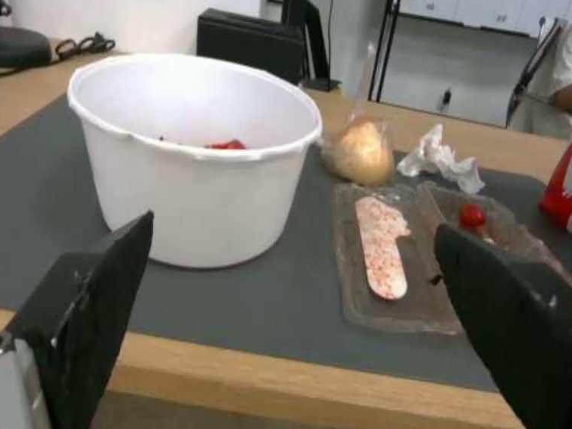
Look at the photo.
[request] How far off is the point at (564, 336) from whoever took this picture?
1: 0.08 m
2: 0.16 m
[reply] 1
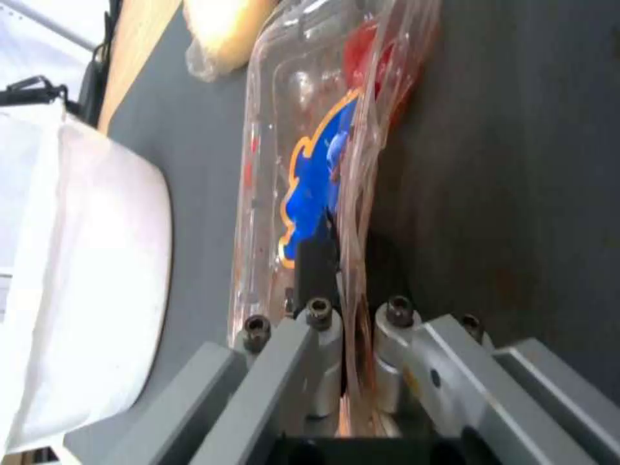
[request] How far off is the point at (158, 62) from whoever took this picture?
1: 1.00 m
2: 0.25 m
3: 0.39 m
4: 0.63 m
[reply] 3
